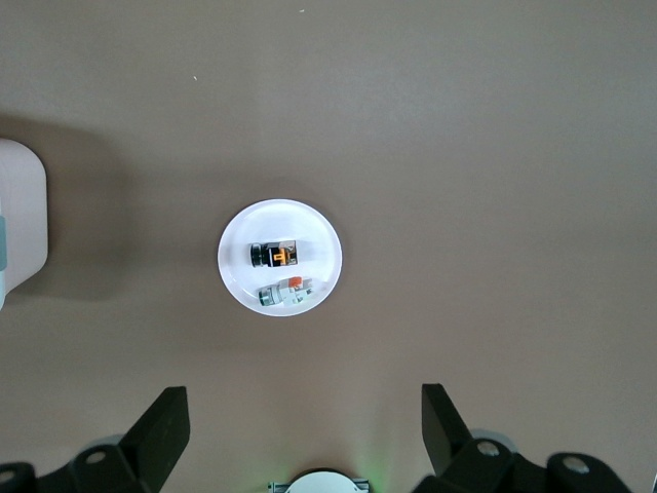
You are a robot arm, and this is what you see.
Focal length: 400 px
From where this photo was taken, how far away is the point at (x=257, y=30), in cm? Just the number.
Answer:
52.3
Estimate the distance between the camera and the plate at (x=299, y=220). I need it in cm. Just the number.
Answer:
59.2
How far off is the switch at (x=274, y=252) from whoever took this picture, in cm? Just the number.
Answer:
57.3
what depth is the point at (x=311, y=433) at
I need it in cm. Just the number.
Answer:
70.8
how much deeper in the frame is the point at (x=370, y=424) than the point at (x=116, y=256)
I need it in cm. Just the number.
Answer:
11.5
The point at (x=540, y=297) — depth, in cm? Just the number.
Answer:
66.0
